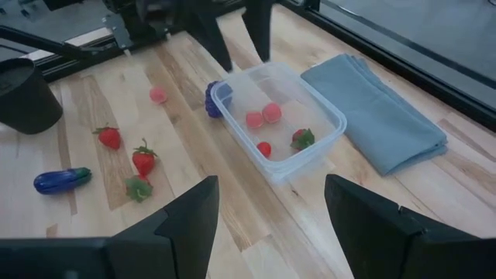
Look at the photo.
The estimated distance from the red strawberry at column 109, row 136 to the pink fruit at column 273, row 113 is 273 millimeters.
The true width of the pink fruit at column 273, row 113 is 30 millimeters.
